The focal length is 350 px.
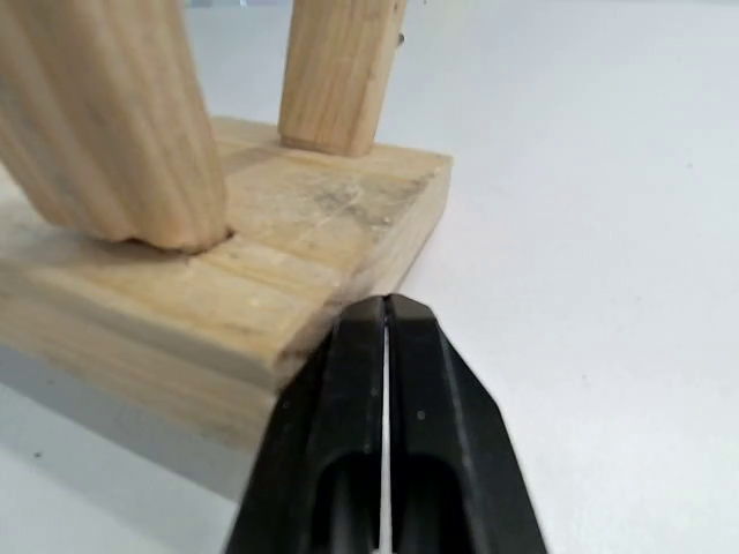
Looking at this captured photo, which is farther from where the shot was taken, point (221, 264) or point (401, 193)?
point (401, 193)

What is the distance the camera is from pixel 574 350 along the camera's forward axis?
12.0cm

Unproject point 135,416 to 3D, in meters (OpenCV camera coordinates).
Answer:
(-0.082, 0.042, 0.120)

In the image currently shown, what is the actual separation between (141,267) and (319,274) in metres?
0.044

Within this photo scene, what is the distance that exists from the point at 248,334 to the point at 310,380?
0.017 m

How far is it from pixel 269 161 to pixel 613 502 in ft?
0.527

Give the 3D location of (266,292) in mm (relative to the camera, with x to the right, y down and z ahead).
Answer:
(-25, 0, 82)

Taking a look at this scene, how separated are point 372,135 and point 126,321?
11.6 centimetres

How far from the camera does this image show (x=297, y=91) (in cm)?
14.3

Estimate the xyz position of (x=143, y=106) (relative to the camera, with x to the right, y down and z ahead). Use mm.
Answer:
(-46, -37, 69)

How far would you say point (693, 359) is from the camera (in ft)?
0.370

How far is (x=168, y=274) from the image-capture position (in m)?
0.086

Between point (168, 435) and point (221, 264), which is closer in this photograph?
point (221, 264)

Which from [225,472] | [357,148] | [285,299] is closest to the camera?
[285,299]

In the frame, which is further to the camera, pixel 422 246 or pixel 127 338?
pixel 422 246

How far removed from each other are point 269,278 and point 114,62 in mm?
50

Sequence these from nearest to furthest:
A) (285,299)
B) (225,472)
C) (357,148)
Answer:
(285,299) → (225,472) → (357,148)

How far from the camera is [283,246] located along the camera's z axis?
97 millimetres

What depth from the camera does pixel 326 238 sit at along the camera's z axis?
0.100 metres

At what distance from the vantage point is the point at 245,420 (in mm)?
86

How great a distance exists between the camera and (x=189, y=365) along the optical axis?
0.081 metres

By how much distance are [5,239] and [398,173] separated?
0.409 ft

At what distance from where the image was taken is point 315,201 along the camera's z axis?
118 millimetres
